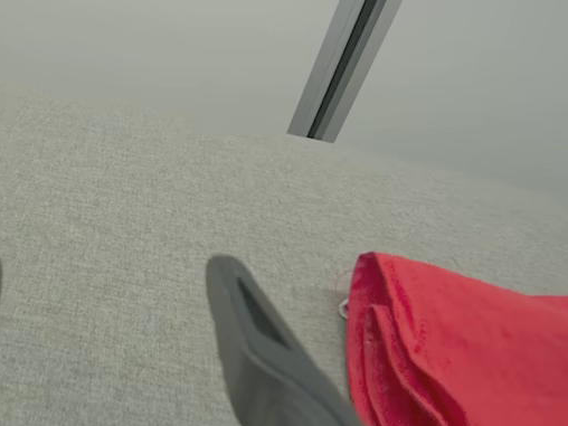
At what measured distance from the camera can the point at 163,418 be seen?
7.32 inches

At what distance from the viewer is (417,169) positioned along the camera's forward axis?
1.602 feet

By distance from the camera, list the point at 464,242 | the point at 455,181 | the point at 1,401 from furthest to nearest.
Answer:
the point at 455,181, the point at 464,242, the point at 1,401

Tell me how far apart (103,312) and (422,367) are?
12.1cm

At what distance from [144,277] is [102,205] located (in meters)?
0.060

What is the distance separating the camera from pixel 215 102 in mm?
761

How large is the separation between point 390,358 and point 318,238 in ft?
0.343

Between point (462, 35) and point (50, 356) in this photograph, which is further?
point (462, 35)

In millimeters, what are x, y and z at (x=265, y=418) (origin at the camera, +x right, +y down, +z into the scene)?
(-2, 29, 79)

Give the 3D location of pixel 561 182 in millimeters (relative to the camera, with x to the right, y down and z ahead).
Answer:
(384, -42, 920)

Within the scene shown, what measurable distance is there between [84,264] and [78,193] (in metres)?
0.061

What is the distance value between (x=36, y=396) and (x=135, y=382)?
3.7cm

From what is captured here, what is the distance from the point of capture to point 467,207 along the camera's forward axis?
1.421 feet

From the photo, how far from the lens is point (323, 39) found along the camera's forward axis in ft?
2.440

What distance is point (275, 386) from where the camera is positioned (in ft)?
0.253

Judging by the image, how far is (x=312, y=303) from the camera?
26.7 cm

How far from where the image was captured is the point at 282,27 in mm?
726

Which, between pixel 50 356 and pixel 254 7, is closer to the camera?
pixel 50 356

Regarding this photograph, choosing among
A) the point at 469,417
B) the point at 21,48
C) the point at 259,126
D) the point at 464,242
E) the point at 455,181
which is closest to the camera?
the point at 469,417

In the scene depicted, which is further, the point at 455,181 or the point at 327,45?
the point at 327,45

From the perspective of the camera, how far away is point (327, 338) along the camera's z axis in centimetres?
25.0

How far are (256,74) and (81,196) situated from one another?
0.507 metres

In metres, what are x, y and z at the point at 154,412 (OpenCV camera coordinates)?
(-0.044, 0.070, 0.187)
